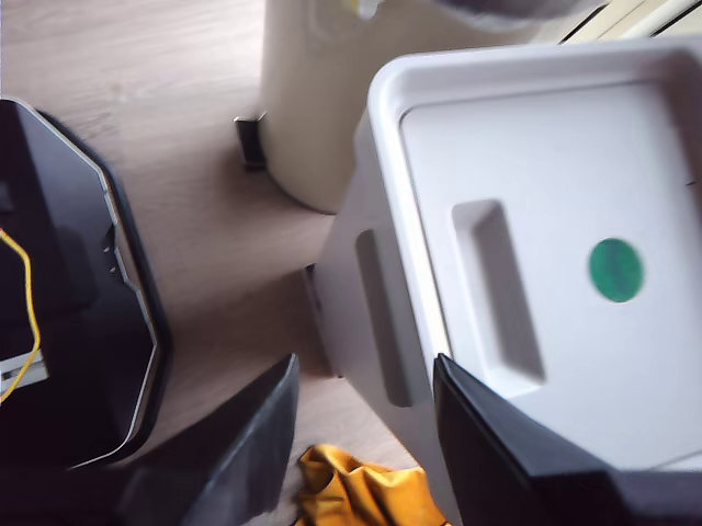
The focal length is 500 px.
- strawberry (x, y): strawberry not visible
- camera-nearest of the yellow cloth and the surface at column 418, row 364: the surface at column 418, row 364
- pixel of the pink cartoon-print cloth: not in frame
